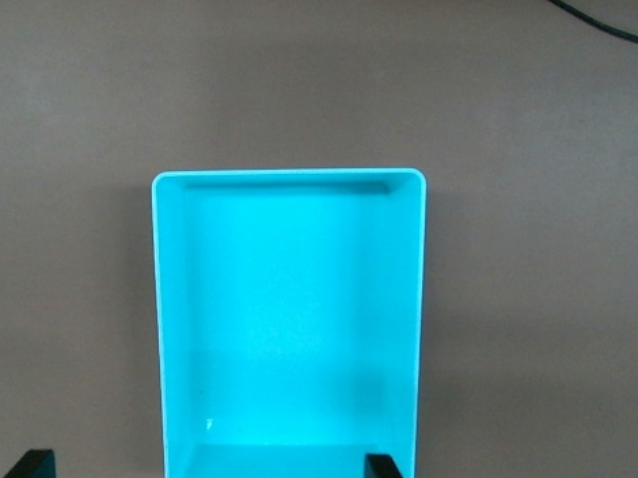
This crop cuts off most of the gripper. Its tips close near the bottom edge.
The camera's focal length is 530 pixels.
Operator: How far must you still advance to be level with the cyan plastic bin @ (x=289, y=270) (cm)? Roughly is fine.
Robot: ~41 cm
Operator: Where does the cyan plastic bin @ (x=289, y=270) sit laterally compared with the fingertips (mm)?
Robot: right: 59 mm
